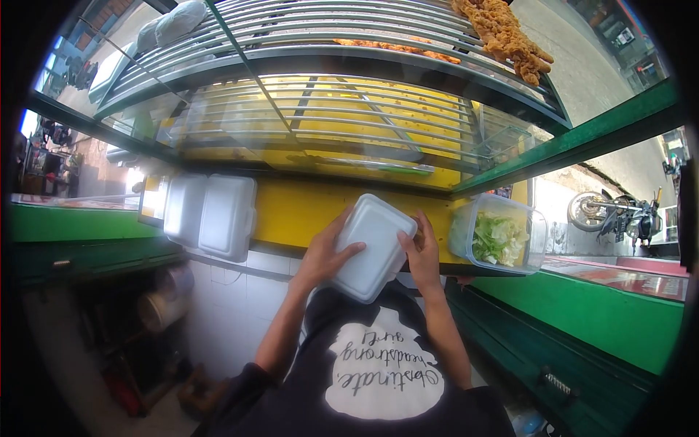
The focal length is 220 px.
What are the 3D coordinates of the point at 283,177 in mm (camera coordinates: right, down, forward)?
(-148, -79, 454)

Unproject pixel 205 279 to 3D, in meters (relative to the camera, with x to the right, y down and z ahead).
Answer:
(-1.002, 0.434, 1.224)

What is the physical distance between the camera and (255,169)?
1.448 ft

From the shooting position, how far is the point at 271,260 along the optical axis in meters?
1.356

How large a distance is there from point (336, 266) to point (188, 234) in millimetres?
350

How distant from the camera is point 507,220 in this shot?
435mm

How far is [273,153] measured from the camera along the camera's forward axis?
424 mm

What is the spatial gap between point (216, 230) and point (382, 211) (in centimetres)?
35.2

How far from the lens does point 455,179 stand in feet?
1.420

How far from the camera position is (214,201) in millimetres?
421

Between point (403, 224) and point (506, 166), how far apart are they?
0.213 metres

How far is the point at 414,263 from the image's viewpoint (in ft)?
1.192

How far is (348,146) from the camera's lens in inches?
16.13

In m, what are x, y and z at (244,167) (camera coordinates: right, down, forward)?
(-0.238, -0.104, 0.438)

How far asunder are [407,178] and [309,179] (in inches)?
7.99

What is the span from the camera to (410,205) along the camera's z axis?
48.2 centimetres
